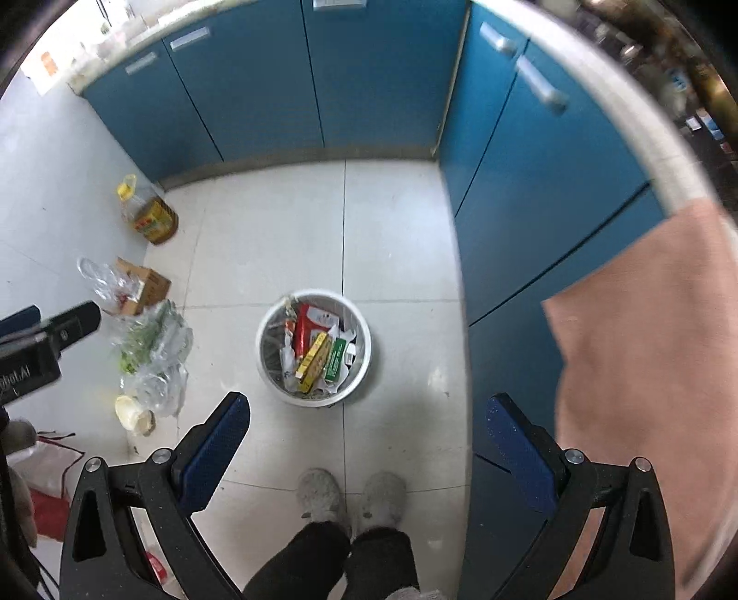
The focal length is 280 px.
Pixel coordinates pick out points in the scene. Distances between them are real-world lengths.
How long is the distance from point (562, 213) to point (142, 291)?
112.5 cm

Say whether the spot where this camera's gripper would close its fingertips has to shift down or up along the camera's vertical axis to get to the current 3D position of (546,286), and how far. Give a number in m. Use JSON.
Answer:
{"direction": "up", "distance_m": 0.074}

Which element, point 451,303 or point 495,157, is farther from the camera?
point 451,303

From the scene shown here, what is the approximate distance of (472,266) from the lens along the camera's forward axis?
2.309 feet

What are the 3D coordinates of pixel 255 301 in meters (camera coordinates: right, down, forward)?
(-0.363, -0.037, 0.871)

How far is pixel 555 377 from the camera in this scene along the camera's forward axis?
0.33 metres

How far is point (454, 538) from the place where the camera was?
0.67 m

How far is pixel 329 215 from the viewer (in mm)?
947

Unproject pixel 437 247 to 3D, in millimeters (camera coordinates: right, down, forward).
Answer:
(235, -216, 909)

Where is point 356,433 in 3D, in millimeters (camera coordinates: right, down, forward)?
(-31, 349, 769)

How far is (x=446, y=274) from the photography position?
0.89 metres

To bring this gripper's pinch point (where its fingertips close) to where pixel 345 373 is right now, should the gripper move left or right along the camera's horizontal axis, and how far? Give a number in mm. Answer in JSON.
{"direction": "left", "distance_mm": 50}

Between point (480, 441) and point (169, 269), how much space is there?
1.21 meters

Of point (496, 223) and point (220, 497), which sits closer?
point (496, 223)

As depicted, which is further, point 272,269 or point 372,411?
point 272,269

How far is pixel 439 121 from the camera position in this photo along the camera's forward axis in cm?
77.8

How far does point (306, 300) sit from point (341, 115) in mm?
639

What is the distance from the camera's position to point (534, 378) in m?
0.39

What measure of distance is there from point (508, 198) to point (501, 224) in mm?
61

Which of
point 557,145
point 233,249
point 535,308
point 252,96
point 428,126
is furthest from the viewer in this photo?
point 233,249

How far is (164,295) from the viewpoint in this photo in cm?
86.3

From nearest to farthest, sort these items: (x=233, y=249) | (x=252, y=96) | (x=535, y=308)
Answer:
(x=535, y=308) → (x=252, y=96) → (x=233, y=249)

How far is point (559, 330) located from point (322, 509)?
71.6cm

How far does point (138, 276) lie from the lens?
747 mm

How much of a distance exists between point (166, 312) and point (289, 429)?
58.9 cm

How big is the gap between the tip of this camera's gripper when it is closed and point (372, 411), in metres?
0.70

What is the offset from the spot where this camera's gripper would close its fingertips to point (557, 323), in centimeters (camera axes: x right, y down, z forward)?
(23.2, -2.3, 16.2)
